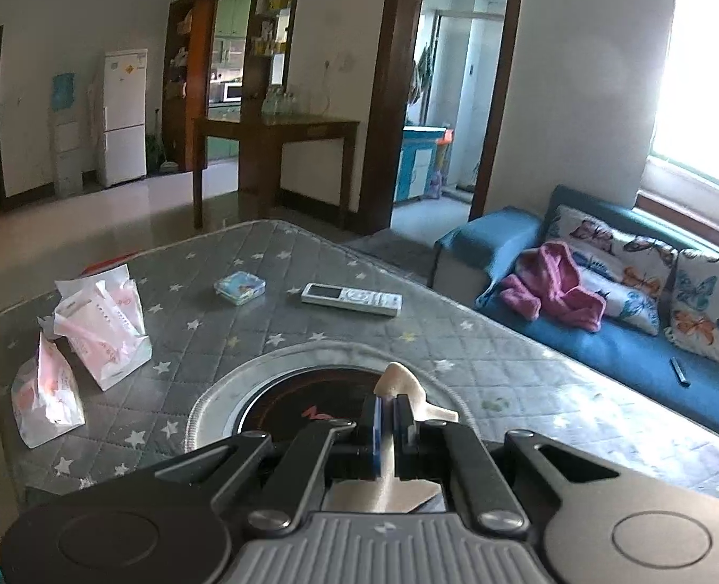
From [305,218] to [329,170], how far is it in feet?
1.414

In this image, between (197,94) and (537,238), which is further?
(197,94)

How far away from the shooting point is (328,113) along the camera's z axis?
2.539 m

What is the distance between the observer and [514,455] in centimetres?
7.9

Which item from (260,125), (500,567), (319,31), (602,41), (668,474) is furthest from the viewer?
(319,31)

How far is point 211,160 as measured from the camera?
4459 mm

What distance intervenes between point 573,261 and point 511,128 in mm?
866

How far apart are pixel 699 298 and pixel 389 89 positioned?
2135mm

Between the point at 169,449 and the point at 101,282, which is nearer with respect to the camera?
the point at 169,449

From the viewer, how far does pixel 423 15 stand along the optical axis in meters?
3.221

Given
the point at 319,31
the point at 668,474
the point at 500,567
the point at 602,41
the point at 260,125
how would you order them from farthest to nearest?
1. the point at 319,31
2. the point at 260,125
3. the point at 602,41
4. the point at 668,474
5. the point at 500,567

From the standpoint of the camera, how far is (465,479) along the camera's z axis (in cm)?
6.8

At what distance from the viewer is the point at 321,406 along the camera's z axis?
44.8 cm

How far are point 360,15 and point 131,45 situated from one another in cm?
317.8

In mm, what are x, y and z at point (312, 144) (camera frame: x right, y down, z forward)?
(-345, -1048, 2667)

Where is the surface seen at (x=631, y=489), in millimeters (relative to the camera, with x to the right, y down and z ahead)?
(50, 36, 53)

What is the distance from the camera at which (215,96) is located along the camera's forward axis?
4.312 meters

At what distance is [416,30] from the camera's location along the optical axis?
2.168 metres

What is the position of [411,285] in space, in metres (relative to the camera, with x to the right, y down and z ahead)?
(0.096, -0.013, 0.727)

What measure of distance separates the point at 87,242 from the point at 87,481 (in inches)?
113.46

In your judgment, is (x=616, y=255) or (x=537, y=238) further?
(x=537, y=238)

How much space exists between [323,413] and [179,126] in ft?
15.277

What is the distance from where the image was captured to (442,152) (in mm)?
3647
